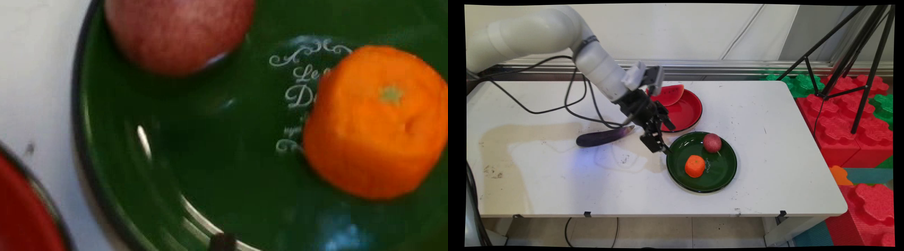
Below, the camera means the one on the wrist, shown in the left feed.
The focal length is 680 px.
> Find the true width of the orange located at (380, 122). Roughly is fine. Use a full sentence.
The orange located at (380, 122) measures 0.06 metres across.
> From the camera, how far is the red fruit located at (178, 4)? Roughly is fine. Use a full sentence.
The red fruit located at (178, 4) sits 0.29 metres from the camera.
